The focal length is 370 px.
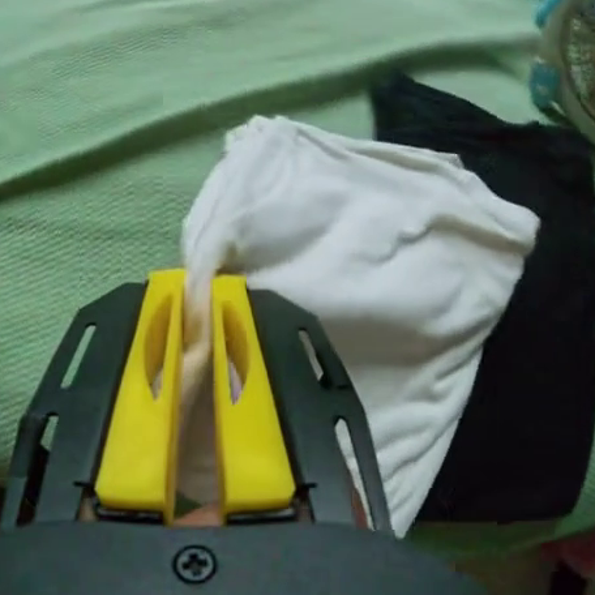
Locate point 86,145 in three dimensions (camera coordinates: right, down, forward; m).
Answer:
(-0.200, -0.152, 0.298)

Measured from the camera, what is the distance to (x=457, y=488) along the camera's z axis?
0.919ft

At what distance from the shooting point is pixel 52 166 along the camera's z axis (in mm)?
285

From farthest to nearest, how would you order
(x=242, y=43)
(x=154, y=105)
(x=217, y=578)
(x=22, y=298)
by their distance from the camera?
1. (x=242, y=43)
2. (x=154, y=105)
3. (x=22, y=298)
4. (x=217, y=578)

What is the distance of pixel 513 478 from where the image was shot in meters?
0.303

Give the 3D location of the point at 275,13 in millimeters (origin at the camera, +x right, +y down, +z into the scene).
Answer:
(-9, -386, 415)

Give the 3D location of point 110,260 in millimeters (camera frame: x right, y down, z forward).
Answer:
(-161, -33, 287)

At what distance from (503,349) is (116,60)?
20.63 inches

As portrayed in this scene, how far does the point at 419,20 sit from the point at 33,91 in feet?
1.844

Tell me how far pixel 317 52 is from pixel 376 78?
0.274 ft

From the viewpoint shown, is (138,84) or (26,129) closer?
(26,129)

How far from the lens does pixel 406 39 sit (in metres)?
0.405

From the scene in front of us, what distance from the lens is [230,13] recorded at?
0.400m

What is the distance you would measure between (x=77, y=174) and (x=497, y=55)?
2.032ft

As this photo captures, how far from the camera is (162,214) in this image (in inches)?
12.07

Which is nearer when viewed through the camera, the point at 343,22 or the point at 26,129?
the point at 26,129

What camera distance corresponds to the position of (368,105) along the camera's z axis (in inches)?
14.92

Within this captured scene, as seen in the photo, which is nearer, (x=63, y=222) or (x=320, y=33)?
(x=63, y=222)

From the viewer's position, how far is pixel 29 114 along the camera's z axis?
30.0 centimetres

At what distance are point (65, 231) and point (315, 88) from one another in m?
0.297

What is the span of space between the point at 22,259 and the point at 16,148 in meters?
0.128

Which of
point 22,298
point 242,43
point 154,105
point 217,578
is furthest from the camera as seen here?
point 242,43

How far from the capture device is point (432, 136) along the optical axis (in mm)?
359
